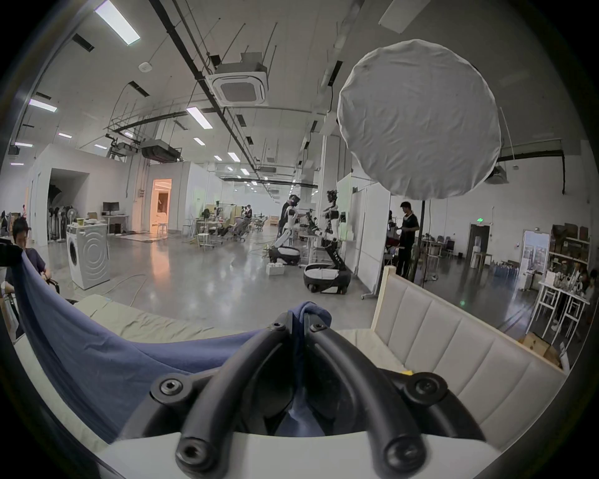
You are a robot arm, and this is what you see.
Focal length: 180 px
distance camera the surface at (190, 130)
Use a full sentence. From where the picture was taken, the surface at (190, 130) is about 5344 mm away.
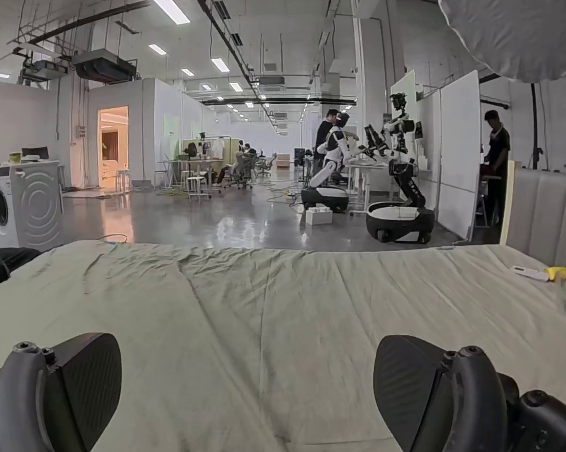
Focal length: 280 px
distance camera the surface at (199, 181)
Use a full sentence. From where the picture was taken, the surface at (199, 181) is about 5155 mm away.
